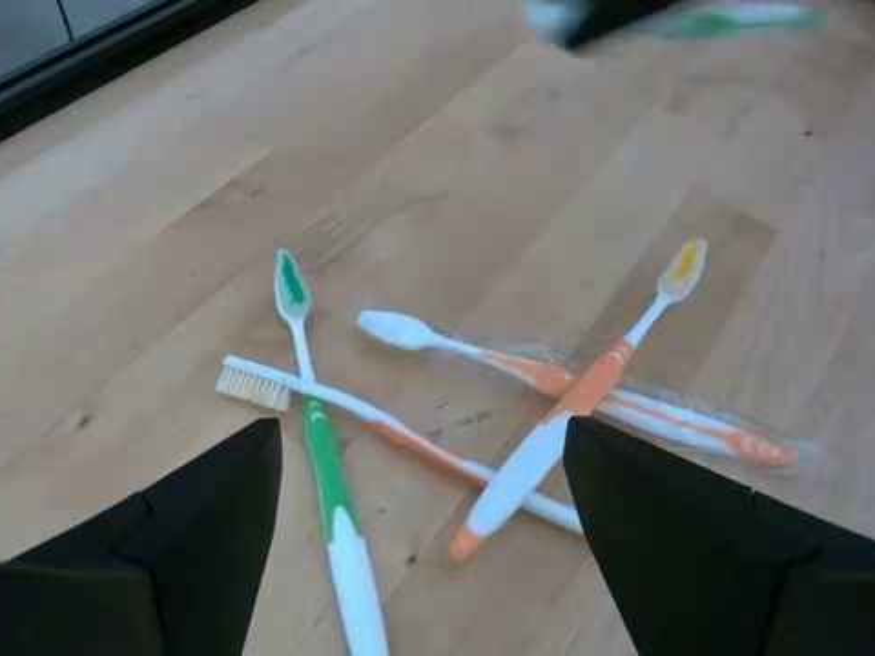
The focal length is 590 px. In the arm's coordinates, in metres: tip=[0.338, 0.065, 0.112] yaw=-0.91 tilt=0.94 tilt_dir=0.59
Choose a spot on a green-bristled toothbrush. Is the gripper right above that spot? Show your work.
Green-bristled toothbrush: pixel (358, 600)
Spot straight below the gripper: (364, 572)
Offset right in the picture ≈ -0.002 m
Offset up in the picture ≈ -0.009 m
Picture right, in the arm's axes = (cos(yaw), sin(yaw)) = (cos(-0.91), sin(-0.91)) = (0.614, -0.790)
Picture up, in the arm's axes = (-sin(yaw), cos(yaw)) = (0.790, 0.614)
Move = offset right · picture right + offset up · picture up = -0.002 · (0.614, -0.790) + (-0.009) · (0.790, 0.614) = (-0.008, -0.004) m
Target = tip + move = (0.338, 0.065) + (-0.008, -0.004) = (0.330, 0.061) m
Length of the move = √((-0.008)² + (-0.004)²) = 0.009 m
Lined up (within 0.02 m)? 0.009 < 0.02, so yes
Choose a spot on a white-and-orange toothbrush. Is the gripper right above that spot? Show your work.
White-and-orange toothbrush: pixel (533, 461)
Spot straight below the gripper: (364, 572)
Offset right in the picture ≈ 0.063 m
Offset up in the picture ≈ 0.039 m
Picture right, in the arm's axes = (cos(yaw), sin(yaw)) = (cos(-0.91), sin(-0.91)) = (0.614, -0.790)
Picture up, in the arm's axes = (-sin(yaw), cos(yaw)) = (0.790, 0.614)
Move = offset right · picture right + offset up · picture up = 0.063 · (0.614, -0.790) + 0.039 · (0.790, 0.614) = (0.069, -0.026) m
Target = tip + move = (0.338, 0.065) + (0.069, -0.026) = (0.407, 0.039) m
Length of the move = √(0.069² + (-0.026)²) = 0.074 m
Lined up (within 0.02 m)? 0.074 ≥ 0.02, so no
